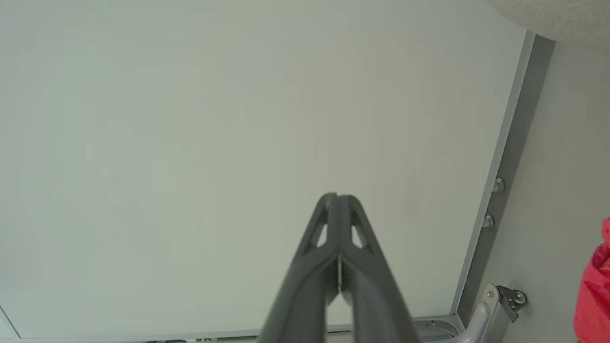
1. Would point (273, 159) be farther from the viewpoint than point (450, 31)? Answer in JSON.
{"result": true}
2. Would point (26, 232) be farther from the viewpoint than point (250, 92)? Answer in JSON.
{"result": true}
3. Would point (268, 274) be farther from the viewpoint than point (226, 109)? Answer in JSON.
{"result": true}
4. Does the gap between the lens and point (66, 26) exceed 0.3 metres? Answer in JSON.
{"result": true}
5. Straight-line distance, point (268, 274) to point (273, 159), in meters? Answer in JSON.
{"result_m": 0.307}
